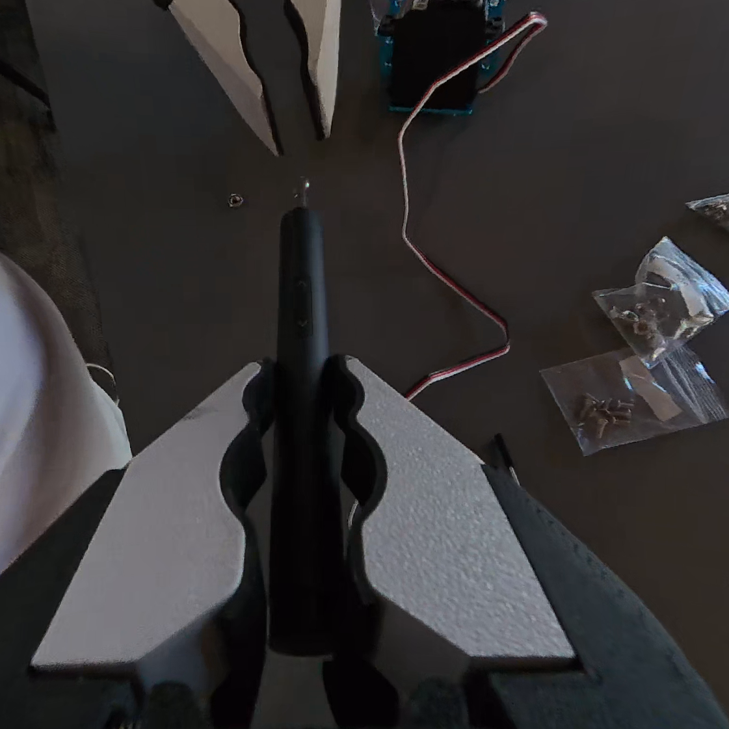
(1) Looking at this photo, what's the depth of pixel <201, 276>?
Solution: 24.3 cm
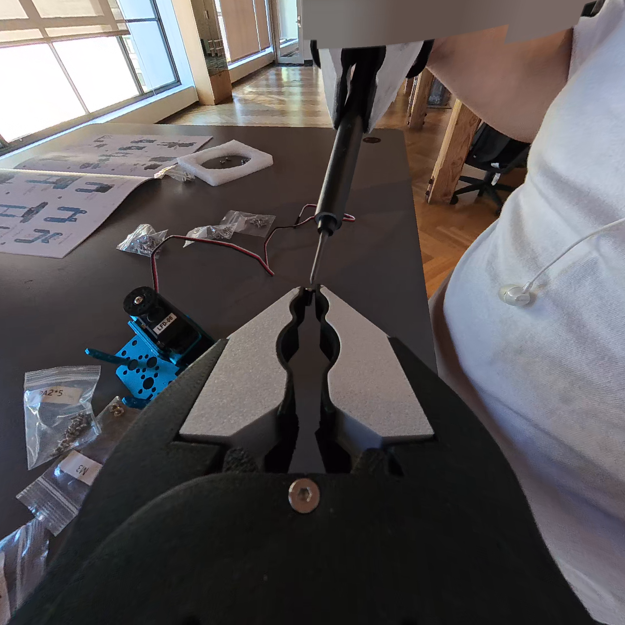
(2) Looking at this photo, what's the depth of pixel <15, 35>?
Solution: 268.8 cm
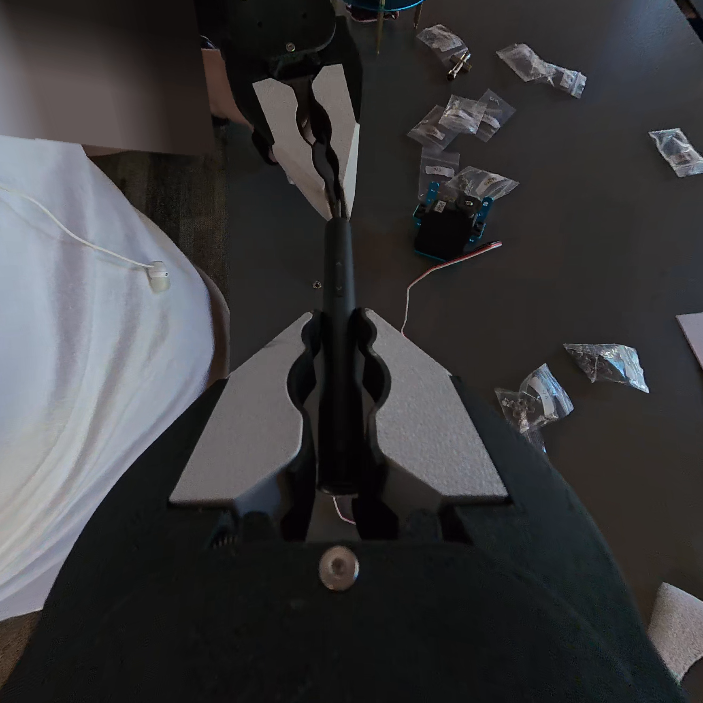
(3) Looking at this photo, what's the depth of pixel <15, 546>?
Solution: 16.7 cm
